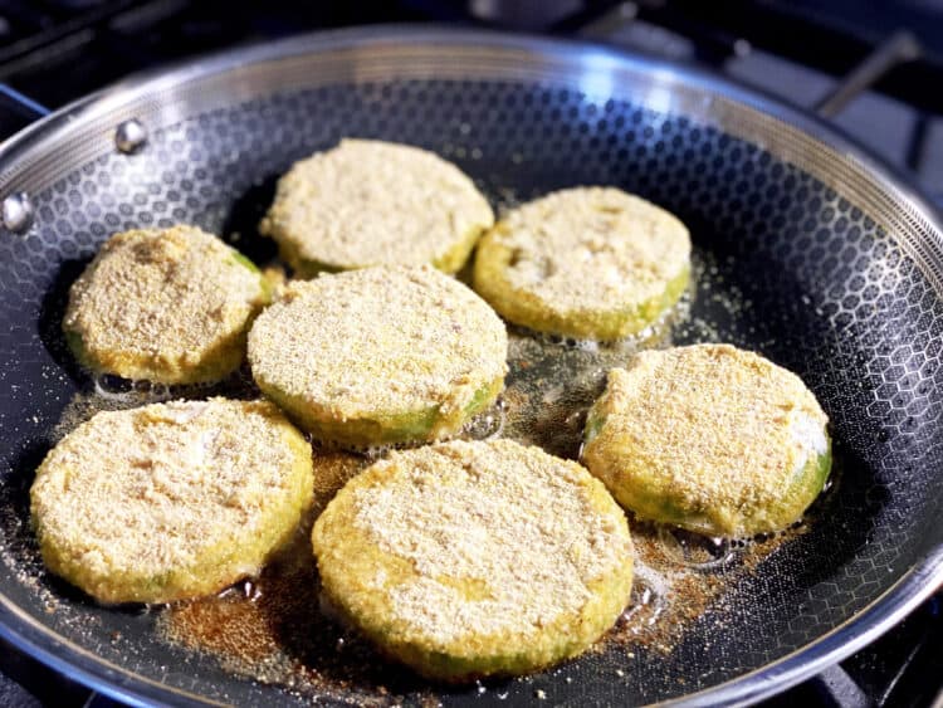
Operator: In this picture, how far from the camera is the point at (x=361, y=582)?
a) 1.09 m b) 0.39 m c) 1.81 m d) 0.65 m
Robot: b
Operator: Estimate depth: the breaded green tomato slice near (x=475, y=558).
a) 0.20 m b) 0.40 m
Robot: b
Operator: Tell me the distance between the camera and the point at (x=284, y=137).
a) 0.54 m b) 0.16 m c) 0.29 m d) 0.09 m
Robot: a
Operator: nearer the camera? the point at (x=542, y=579) or the point at (x=58, y=242)
a) the point at (x=542, y=579) b) the point at (x=58, y=242)
Robot: a
Operator: How much distance lies between the point at (x=542, y=579) and the point at (x=361, y=582), point to point?
a) 0.05 m b) 0.03 m
Robot: a
